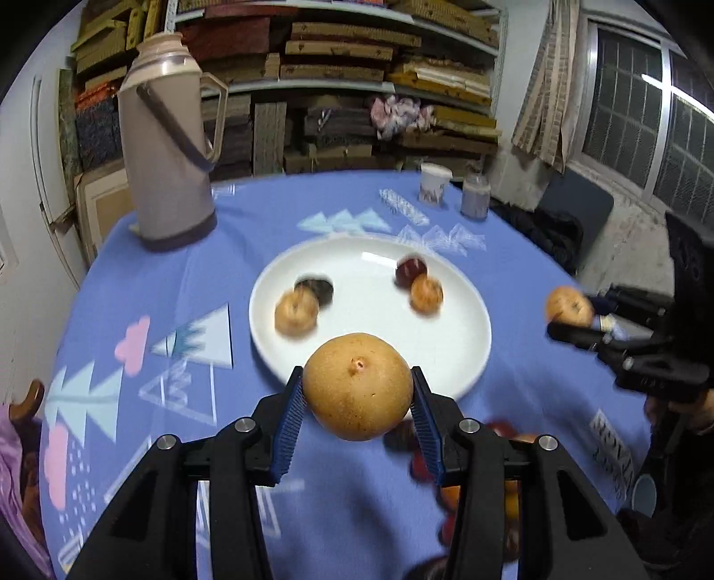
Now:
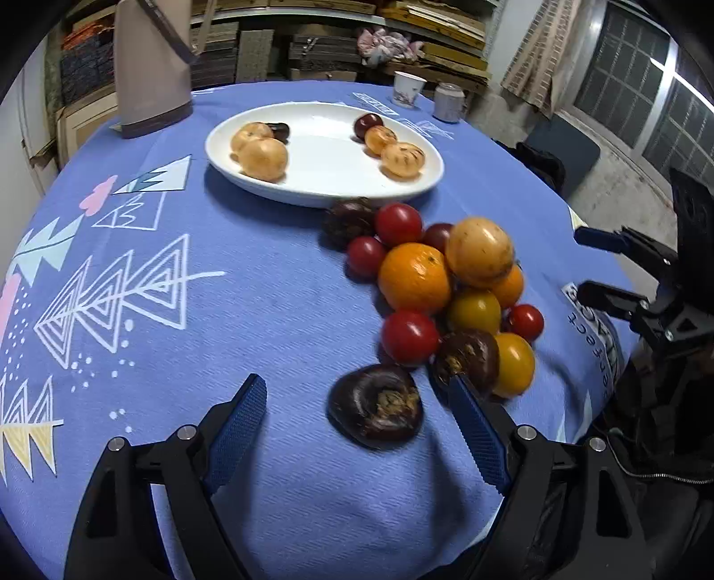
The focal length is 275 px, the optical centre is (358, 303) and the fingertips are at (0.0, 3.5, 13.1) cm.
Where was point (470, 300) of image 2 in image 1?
[510, 499]
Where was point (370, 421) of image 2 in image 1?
out of view
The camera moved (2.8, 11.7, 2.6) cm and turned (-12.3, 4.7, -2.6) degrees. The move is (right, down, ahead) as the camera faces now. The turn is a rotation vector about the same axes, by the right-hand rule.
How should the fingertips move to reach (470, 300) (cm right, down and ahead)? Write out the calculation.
Match in image 1: (510, 499)
Lens distortion: too large to triangulate
Estimated depth ~ 15.3 cm
Right of the camera ~ 6.6 cm
Down from the camera ~ -0.2 cm
From the fingertips = (right, down, depth) - fingertips = (6.6, -0.2, 15.3) - (0.0, 3.5, 13.1) = (6.6, -3.7, 2.2) cm
If I closed now, would that point be between the fingertips? no
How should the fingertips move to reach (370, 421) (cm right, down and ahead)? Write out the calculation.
Match in image 1: out of view, so can't triangulate
Estimated depth ~ 11.5 cm
Right of the camera ~ 0.6 cm
Down from the camera ~ 5.3 cm
From the fingertips = (right, down, depth) - fingertips = (0.6, 5.3, 11.5) - (0.0, 3.5, 13.1) = (0.6, 1.8, -1.6) cm
If I closed now, would that point be between the fingertips? maybe
